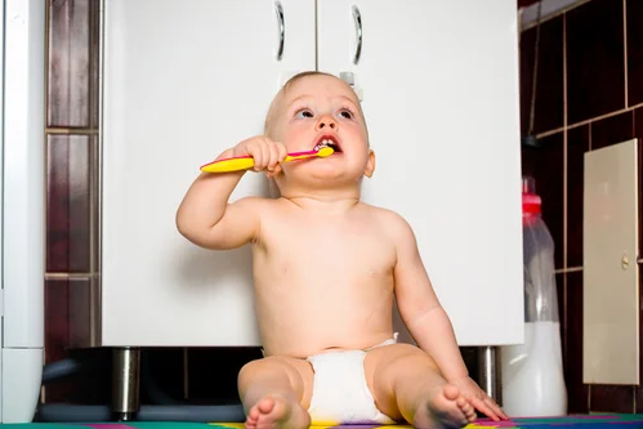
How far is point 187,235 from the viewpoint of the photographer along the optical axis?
1.39 m

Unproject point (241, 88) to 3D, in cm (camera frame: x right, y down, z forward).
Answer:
(-11, -17, 154)

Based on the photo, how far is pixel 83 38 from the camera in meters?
1.67

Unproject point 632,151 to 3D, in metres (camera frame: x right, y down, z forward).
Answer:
(0.47, -0.10, 1.76)

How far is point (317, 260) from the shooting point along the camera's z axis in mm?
1407

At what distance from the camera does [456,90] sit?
63.6 inches

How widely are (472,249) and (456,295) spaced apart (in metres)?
0.07

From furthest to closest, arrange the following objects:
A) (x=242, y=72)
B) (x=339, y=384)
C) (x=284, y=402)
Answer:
1. (x=242, y=72)
2. (x=339, y=384)
3. (x=284, y=402)

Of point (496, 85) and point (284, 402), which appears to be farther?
point (496, 85)

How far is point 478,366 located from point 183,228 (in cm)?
52

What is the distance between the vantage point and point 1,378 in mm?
1423

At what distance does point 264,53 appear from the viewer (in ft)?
5.09

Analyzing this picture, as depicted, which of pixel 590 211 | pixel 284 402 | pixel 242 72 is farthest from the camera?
pixel 590 211

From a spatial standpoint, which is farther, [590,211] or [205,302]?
[590,211]

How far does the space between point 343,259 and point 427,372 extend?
217 millimetres

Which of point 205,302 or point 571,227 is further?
point 571,227

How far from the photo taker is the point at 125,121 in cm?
151

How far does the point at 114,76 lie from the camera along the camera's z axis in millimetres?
1515

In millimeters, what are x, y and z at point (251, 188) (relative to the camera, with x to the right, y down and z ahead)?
(-92, -34, 1543)

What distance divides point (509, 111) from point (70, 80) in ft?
2.11

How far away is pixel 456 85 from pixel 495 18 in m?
0.11

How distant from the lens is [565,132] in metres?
1.97

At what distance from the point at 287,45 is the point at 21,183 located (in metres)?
0.39
